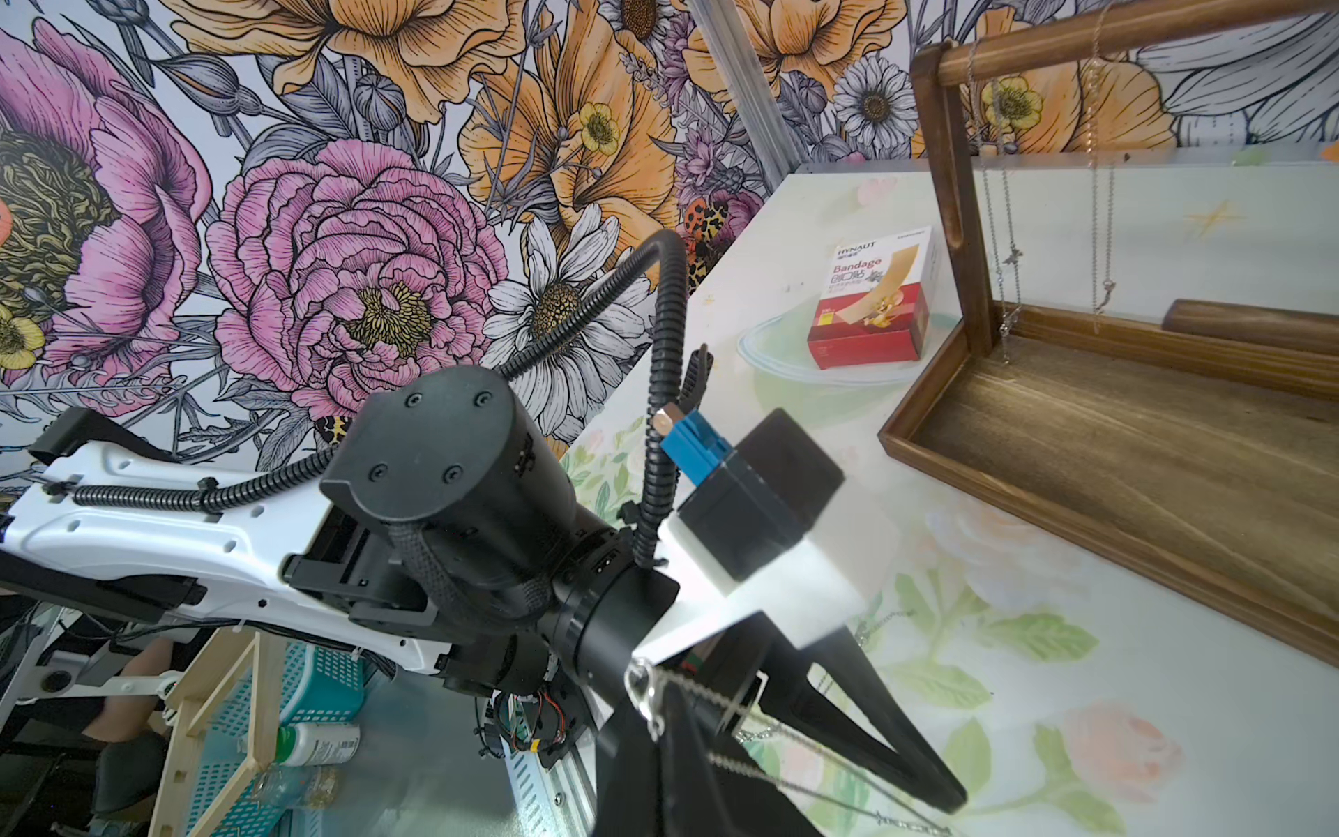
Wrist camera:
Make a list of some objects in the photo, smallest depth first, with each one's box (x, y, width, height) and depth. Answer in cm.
silver chain necklace: [1084, 0, 32, 333]; 44.0 cm
red bandage box: [808, 227, 132, 142]; 47.6 cm
white bottle: [275, 723, 86, 43]; 64.2 cm
wooden jewelry stand: [149, 628, 139, 209]; 80.7 cm

